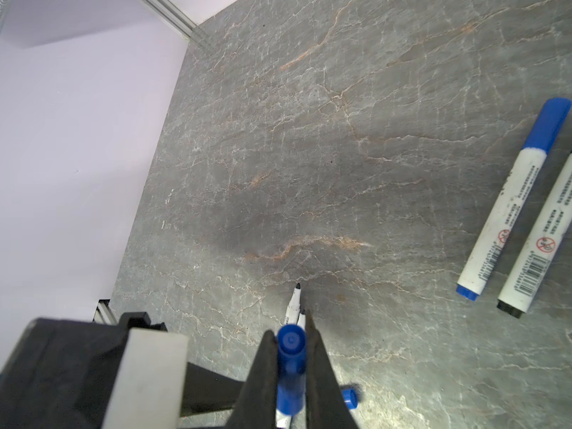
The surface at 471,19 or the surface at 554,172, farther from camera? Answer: the surface at 471,19
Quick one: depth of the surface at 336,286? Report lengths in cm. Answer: 23.7 centimeters
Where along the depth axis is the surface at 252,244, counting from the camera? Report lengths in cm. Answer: 32.4 centimeters
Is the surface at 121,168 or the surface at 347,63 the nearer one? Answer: the surface at 347,63
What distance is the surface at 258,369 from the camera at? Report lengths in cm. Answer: 7.4 centimeters
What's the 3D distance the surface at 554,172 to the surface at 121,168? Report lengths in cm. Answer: 73.6 centimeters
